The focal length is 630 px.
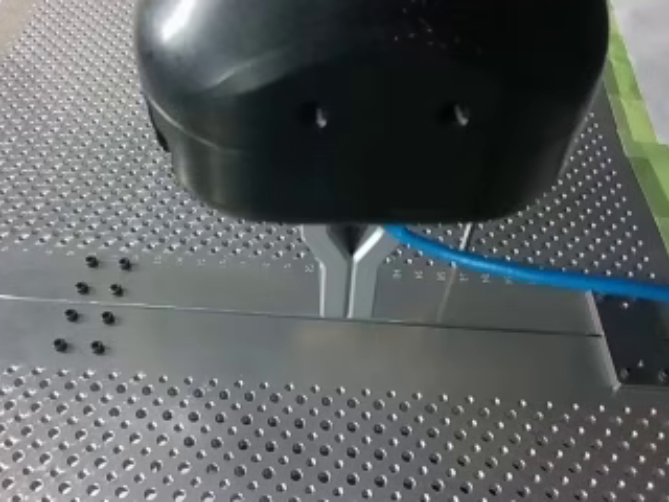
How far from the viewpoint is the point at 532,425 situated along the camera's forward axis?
48.6 centimetres

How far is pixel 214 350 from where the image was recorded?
0.513m

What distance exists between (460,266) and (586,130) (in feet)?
0.877

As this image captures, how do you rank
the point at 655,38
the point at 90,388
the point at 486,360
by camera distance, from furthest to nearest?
the point at 655,38 > the point at 486,360 > the point at 90,388

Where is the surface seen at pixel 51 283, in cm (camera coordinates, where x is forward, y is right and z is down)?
(54.8, -25.0, 2.8)

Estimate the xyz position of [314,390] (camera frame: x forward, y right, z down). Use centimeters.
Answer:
(49.5, -1.6, 10.9)

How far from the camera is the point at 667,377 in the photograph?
51.8 centimetres

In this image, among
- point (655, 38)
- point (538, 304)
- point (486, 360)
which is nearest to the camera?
point (486, 360)

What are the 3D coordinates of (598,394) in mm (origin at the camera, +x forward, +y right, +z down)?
(509, 207, 113)

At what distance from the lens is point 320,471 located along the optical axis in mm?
450

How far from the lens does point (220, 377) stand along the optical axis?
0.496 meters

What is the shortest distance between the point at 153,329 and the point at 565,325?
0.349 meters

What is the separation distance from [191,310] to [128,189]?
0.171 m

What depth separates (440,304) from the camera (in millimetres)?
560

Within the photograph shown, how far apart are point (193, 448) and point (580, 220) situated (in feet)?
1.400

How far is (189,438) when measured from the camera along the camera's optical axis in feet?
1.518

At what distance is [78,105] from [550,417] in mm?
591

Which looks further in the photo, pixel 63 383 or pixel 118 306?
pixel 118 306

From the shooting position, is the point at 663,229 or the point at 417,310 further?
the point at 663,229

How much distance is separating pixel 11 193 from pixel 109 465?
0.320 metres

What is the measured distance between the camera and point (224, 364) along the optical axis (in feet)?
1.654

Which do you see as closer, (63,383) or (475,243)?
(63,383)

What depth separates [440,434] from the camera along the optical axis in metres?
0.477
